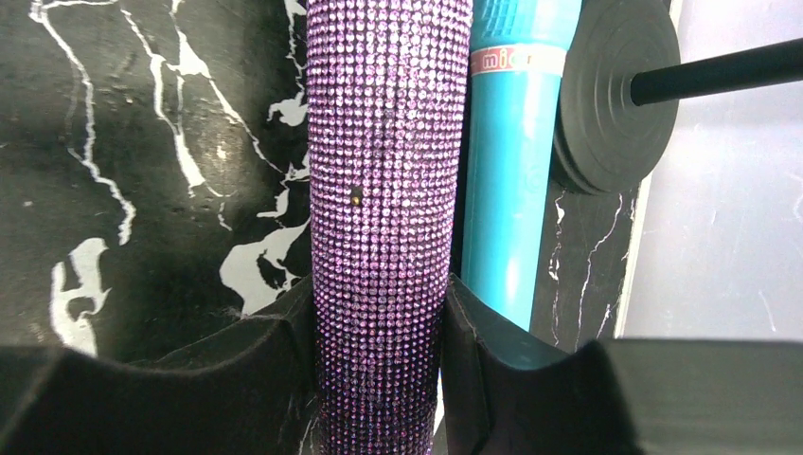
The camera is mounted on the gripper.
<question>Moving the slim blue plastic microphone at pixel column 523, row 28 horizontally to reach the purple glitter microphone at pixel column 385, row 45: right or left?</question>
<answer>Left</answer>
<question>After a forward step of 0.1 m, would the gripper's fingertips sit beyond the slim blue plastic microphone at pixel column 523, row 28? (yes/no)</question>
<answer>Yes</answer>
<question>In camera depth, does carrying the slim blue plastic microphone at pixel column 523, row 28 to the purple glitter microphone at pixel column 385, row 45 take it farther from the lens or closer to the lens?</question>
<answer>Closer</answer>
